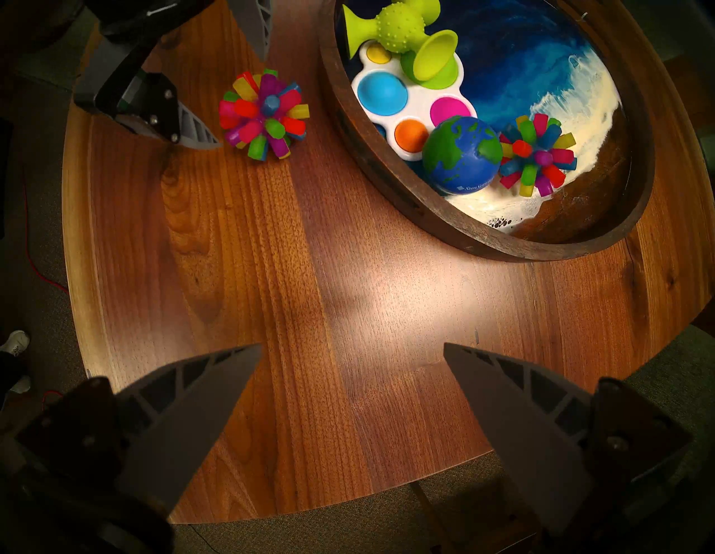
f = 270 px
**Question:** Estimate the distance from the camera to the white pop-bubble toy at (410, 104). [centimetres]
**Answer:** Approximately 24.3 cm

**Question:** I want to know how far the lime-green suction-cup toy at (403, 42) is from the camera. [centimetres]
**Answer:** Approximately 21.3 cm

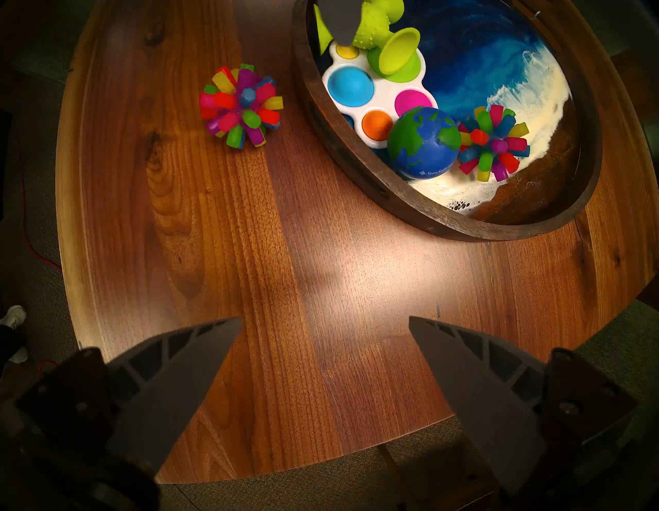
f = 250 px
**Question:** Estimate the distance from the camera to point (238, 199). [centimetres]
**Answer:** Approximately 24.9 cm

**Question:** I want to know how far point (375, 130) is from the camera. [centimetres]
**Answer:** Approximately 24.2 cm

